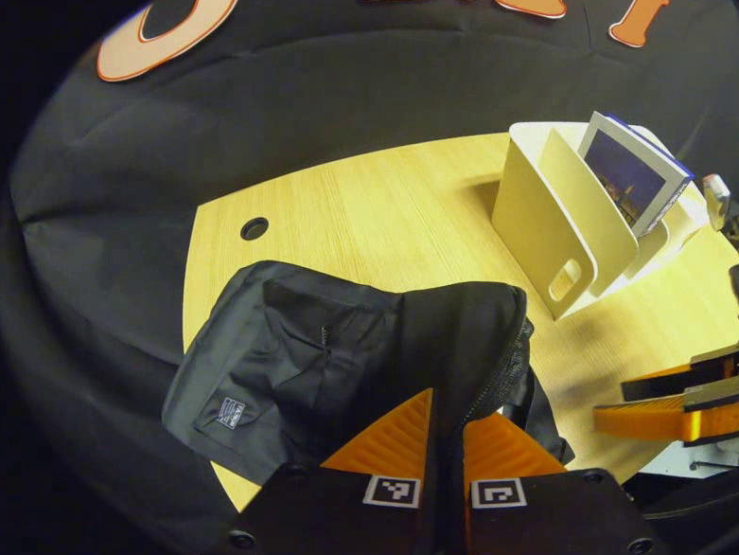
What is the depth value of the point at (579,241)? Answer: 263 mm.
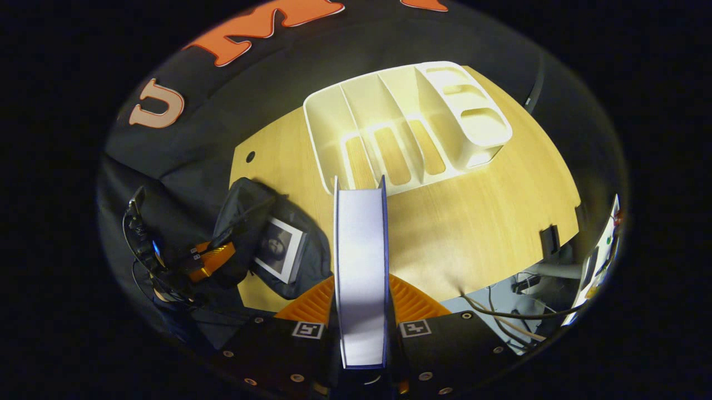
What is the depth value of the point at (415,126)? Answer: 402 mm.
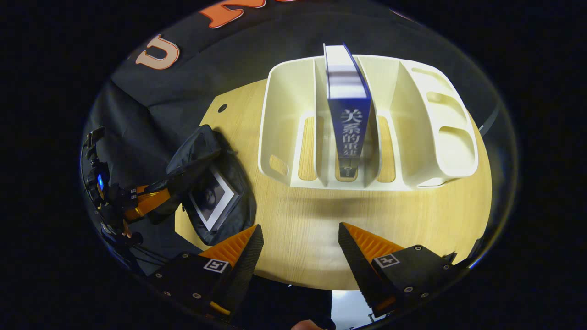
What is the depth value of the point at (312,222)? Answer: 277 mm.
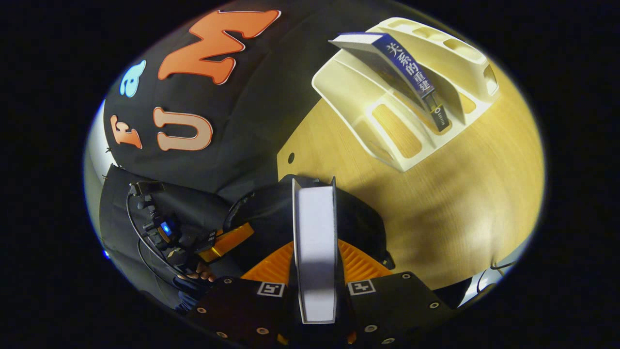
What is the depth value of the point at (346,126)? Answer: 436 mm.
